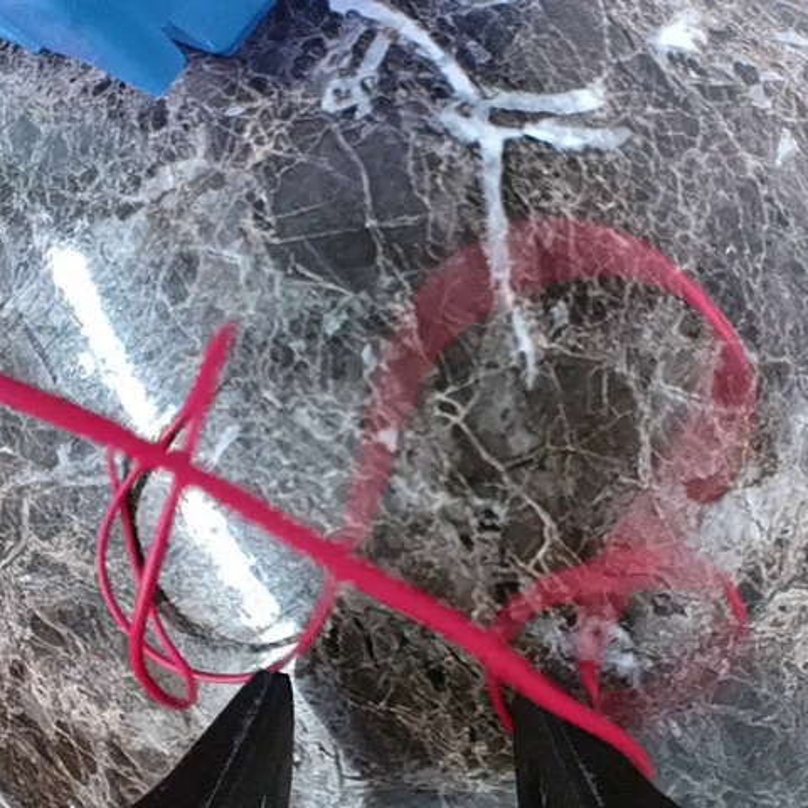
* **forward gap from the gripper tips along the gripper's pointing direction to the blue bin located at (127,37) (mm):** 22
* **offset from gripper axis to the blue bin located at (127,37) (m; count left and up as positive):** (+0.04, +0.11)
